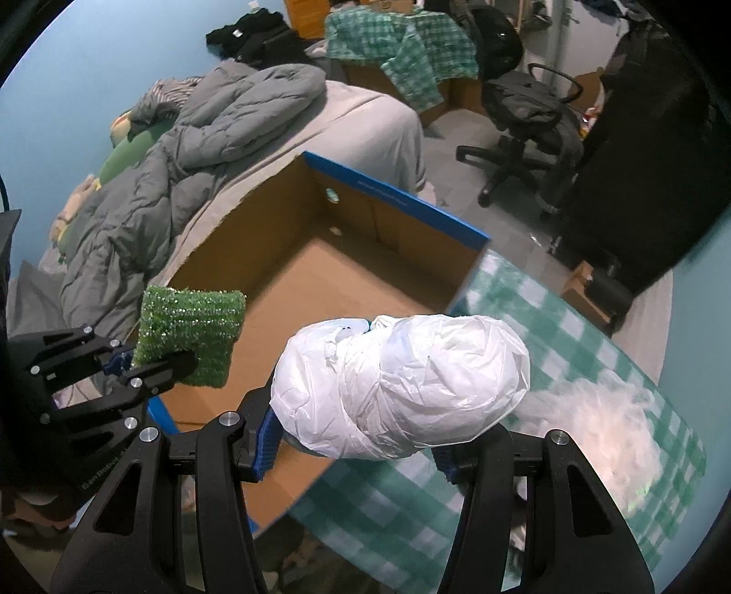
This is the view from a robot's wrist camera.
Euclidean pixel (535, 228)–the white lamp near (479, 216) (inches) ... no white lamp in view
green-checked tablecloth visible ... yep
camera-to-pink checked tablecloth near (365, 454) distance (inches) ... pink checked tablecloth not found
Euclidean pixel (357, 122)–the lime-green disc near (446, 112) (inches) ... can't see any lime-green disc
